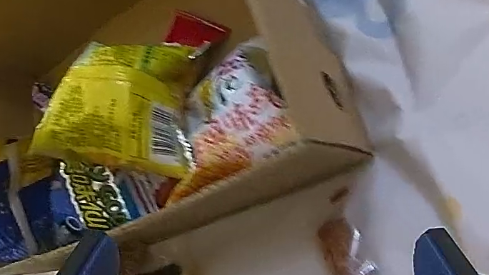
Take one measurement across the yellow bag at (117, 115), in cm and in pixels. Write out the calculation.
Physical size ~ 6.7 cm
Edge pixels: (109, 166), (130, 45)
Size in pixels = sqrt((130 - 109)**2 + (166 - 45)**2) = 123 px
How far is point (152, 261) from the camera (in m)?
0.267
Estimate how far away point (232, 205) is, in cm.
20.5
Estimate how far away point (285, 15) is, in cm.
18.4
